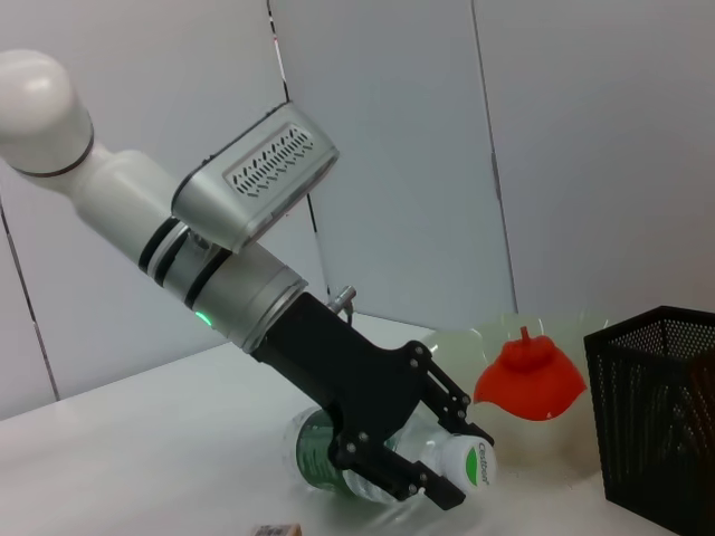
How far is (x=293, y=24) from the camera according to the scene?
0.94 m

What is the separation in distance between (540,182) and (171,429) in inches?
17.63

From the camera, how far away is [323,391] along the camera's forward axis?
37.9 cm

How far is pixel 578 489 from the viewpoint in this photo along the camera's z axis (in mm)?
460

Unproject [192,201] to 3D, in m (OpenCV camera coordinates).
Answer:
(-0.083, -0.033, 0.329)

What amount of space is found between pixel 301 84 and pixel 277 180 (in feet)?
2.19

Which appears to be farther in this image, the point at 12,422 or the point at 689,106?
the point at 12,422

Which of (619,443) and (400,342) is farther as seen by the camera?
(400,342)

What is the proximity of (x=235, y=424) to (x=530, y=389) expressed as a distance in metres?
0.31

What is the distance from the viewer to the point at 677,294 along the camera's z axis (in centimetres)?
56.4

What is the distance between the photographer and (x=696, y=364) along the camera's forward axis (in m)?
0.36

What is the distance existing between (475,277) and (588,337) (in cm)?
35.6

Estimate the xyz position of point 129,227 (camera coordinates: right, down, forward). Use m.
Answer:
(-0.136, -0.025, 0.393)

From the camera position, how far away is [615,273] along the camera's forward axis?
2.002 ft

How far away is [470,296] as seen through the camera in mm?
785

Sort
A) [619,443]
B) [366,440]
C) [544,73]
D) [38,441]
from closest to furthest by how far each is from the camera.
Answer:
[366,440] → [619,443] → [544,73] → [38,441]

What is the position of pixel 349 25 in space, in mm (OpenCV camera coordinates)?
(-19, -300, 833)

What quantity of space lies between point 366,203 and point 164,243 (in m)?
0.54

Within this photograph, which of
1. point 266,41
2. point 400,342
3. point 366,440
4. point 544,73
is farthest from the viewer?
point 266,41

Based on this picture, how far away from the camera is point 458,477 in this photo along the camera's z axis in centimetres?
40.0

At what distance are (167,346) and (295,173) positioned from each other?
675 mm

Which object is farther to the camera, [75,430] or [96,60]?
[96,60]

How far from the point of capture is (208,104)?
946 millimetres
